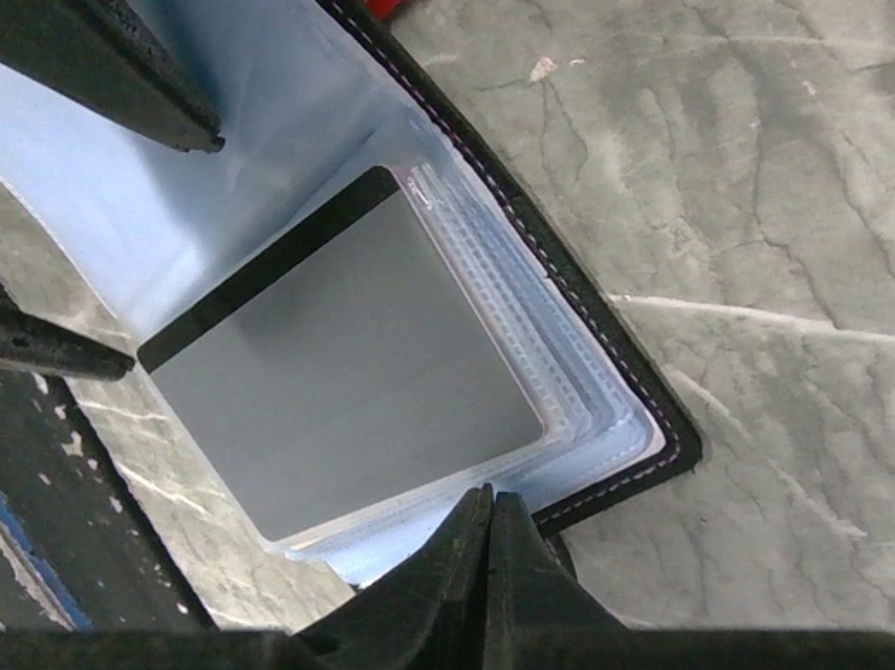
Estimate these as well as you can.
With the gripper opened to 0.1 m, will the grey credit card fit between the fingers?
yes
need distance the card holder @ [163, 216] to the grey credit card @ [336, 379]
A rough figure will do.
approx. 0.05 m
